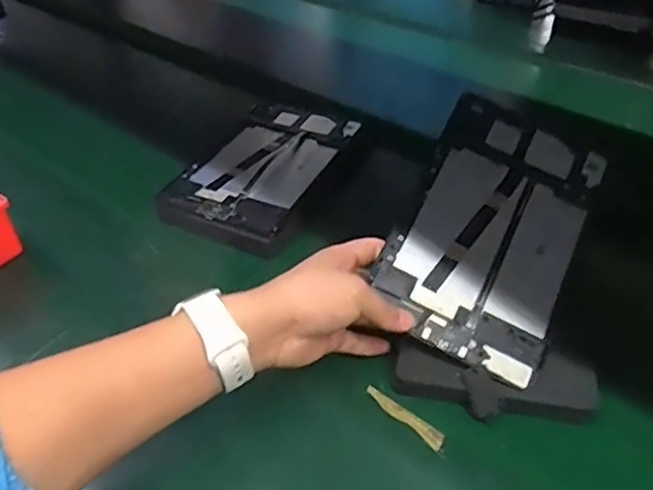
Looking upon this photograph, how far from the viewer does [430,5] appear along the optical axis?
1488 mm

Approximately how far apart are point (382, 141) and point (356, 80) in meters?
0.76

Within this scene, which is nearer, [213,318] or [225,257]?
[213,318]

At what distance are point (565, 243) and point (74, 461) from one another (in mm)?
406

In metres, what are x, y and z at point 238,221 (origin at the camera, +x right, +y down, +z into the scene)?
(-0.091, -0.024, 0.621)

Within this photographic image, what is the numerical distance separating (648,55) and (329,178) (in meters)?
0.63

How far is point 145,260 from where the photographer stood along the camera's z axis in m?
0.63

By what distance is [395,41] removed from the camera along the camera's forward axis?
4.488 feet

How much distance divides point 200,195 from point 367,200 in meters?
0.21

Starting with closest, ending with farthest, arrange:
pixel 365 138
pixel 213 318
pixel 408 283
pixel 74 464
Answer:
pixel 74 464
pixel 213 318
pixel 408 283
pixel 365 138

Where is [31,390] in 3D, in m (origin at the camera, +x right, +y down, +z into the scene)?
(-0.170, 0.084, 0.346)

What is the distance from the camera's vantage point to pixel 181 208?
62.7 cm

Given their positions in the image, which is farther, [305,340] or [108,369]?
[305,340]

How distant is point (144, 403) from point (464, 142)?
1.139ft

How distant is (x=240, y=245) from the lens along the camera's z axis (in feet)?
2.03

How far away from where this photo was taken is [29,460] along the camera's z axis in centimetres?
32.4

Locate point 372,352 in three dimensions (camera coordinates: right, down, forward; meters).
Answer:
(0.039, 0.091, 0.509)

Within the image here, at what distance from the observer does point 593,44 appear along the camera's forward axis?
1.03 m

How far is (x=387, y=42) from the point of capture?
1380mm

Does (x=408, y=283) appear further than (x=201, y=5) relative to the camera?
No

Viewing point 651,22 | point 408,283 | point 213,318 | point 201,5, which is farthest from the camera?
point 201,5

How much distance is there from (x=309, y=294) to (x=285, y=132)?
37.7 centimetres

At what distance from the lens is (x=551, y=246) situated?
1.678 ft
